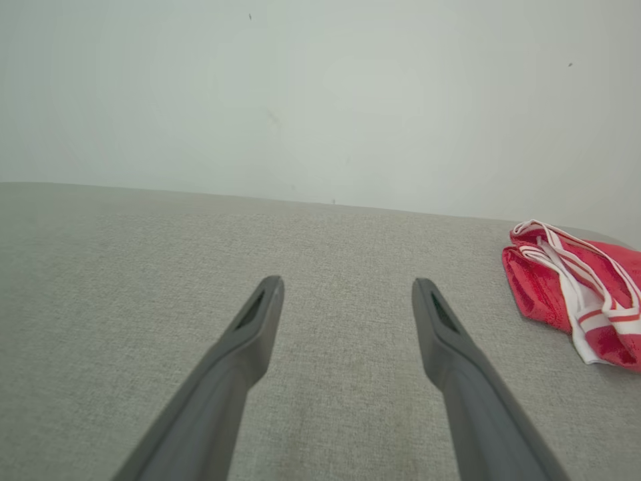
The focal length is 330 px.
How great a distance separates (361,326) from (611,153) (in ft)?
2.148

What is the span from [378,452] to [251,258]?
0.208 m

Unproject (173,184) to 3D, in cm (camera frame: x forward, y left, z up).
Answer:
(78.1, 33.4, 12.8)

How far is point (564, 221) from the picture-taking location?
0.644 m

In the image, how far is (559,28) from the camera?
492mm

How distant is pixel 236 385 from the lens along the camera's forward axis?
0.075m

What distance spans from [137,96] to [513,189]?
78.8cm

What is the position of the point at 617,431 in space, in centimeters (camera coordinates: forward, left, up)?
(16.9, -17.1, -11.1)

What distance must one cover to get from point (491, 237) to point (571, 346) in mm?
160

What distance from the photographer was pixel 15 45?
2.257 ft

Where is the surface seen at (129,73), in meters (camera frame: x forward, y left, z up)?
(0.673, 0.377, 0.332)

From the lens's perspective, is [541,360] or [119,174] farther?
[119,174]

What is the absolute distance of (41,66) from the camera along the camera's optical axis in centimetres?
70.2

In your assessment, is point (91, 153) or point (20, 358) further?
point (91, 153)

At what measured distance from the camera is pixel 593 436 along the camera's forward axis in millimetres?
168

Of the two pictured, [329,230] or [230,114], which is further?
[230,114]

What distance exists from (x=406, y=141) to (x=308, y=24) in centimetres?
27.1

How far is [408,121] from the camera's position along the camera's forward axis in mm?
614

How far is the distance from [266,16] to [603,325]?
25.55 inches

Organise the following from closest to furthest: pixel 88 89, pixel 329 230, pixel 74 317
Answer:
pixel 74 317
pixel 329 230
pixel 88 89

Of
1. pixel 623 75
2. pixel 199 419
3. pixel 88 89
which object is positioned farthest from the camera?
pixel 88 89

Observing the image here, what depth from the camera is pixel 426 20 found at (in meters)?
0.529

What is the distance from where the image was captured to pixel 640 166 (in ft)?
1.842
